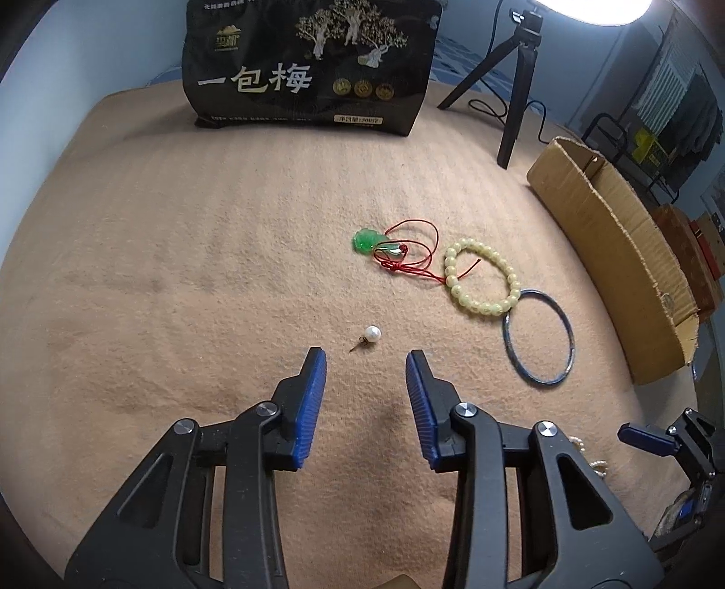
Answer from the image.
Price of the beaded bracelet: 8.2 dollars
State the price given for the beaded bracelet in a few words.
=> 8.2 dollars
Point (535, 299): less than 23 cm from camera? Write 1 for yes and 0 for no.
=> 1
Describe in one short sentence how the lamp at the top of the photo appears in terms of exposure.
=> The lamp is overexposed and looks plain bright white.
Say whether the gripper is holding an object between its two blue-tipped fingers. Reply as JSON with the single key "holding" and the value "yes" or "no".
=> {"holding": "no"}
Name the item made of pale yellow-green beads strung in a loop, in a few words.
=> A beaded bracelet
